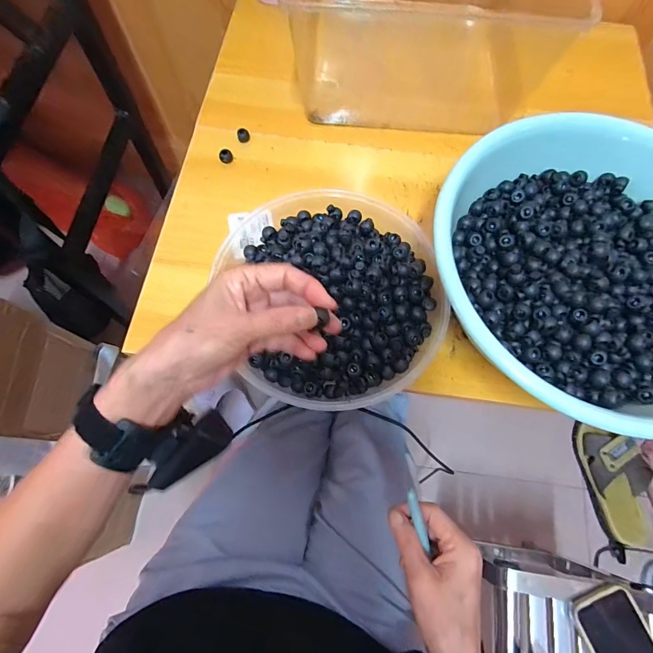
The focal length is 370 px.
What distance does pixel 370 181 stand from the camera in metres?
0.45

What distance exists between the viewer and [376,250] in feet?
1.21

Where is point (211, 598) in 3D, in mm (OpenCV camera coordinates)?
(-103, 244, 332)

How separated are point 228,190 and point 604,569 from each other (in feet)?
3.28

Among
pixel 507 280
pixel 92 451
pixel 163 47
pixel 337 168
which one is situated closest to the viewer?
pixel 92 451

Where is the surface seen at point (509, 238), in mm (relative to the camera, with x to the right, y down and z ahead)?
(179, -86, 362)

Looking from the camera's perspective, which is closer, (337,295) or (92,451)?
(92,451)

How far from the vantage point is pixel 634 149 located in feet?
1.21

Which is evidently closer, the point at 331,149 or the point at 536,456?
the point at 331,149

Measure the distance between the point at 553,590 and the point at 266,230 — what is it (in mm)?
581

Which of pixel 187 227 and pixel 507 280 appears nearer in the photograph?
pixel 507 280

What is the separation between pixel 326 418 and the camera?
591 millimetres

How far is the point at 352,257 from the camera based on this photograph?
36.0 centimetres

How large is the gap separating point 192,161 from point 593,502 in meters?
1.00

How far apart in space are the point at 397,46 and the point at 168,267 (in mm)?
475

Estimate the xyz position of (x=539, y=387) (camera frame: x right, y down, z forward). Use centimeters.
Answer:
(16.1, 4.6, 28.0)

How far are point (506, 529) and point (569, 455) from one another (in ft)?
0.72

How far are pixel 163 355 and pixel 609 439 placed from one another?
936 mm

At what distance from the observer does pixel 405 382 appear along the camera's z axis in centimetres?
32.9

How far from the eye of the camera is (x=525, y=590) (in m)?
0.48

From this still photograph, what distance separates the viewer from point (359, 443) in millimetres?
519

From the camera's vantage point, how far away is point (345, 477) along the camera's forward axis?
49.7cm

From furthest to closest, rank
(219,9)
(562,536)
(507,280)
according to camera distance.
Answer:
(562,536) > (219,9) > (507,280)
